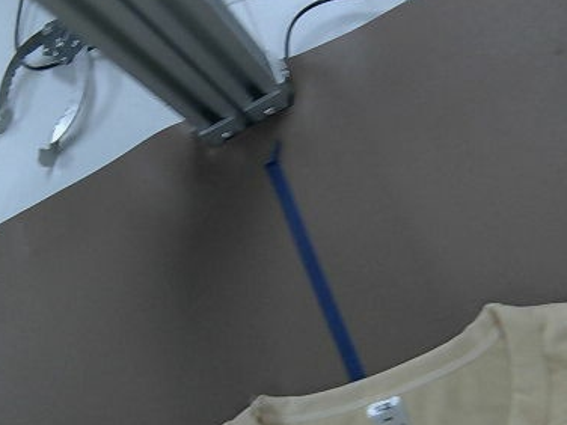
Prompt: With the spot at pixel x=314, y=409 as zero, what's the depth of the spot at pixel x=12, y=339? No need to be exact.
Response: 4 inches.

Prompt: Now determine: the spot at pixel x=45, y=208 or the spot at pixel x=418, y=155, which is farther from the camera?
Response: The spot at pixel x=45, y=208.

Prompt: how far the spot at pixel x=45, y=208 from the spot at pixel x=530, y=273
No need to be exact.
Response: 14 inches.

Prompt: the depth at the spot at pixel x=530, y=273? No need to be exact.
Response: 16 inches.

Prompt: Which lies at the greater depth: the spot at pixel x=85, y=70 or the spot at pixel x=504, y=406?
Response: The spot at pixel x=85, y=70.

Prompt: Taking depth into account, what's the distance between the spot at pixel x=418, y=155 and the spot at pixel x=504, y=406? No need to be exact.
Response: 6 inches.

Prompt: Measure how far the spot at pixel x=85, y=70 and the spot at pixel x=314, y=409 are from each other. No need to be exact.
Response: 17 inches.

